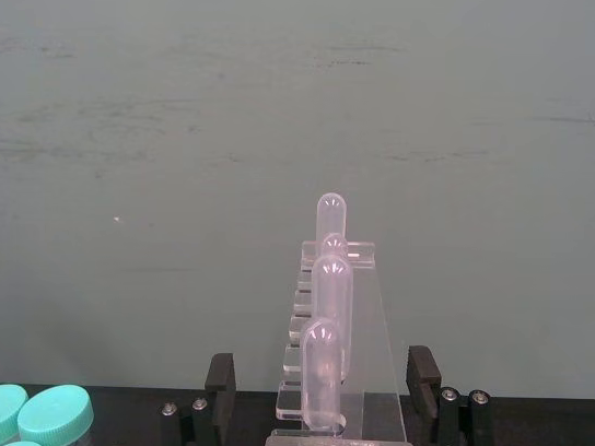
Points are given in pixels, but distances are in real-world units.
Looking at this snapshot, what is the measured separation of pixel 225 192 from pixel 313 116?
0.547 feet

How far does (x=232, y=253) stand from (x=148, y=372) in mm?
297

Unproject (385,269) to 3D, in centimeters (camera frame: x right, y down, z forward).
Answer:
(13.5, 7.1, 66.1)

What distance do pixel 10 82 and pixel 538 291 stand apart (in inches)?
32.20

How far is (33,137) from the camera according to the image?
1.969 feet

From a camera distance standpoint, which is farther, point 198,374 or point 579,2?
point 198,374

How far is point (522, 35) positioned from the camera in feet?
1.690

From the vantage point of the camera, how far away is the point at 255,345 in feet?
2.431

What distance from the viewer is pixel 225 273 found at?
2.227 feet

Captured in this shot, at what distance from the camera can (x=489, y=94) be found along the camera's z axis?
543mm

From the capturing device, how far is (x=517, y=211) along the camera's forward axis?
1.988ft

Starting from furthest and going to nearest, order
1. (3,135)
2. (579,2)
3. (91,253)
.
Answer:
1. (91,253)
2. (3,135)
3. (579,2)

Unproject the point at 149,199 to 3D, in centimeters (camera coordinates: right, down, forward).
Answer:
(-21.6, -3.5, 63.1)

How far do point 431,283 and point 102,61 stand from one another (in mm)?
564

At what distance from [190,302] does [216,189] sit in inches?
8.03

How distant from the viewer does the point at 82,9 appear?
0.527 meters

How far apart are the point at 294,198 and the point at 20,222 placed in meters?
0.420

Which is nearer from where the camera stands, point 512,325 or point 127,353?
point 512,325

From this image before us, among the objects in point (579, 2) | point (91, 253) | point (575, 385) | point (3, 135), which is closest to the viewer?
point (579, 2)

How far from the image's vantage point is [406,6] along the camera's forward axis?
508 millimetres

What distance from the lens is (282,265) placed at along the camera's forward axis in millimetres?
667

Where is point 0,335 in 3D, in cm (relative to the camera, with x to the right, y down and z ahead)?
(-51.1, 19.3, 74.5)

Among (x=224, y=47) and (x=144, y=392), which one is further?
(x=224, y=47)
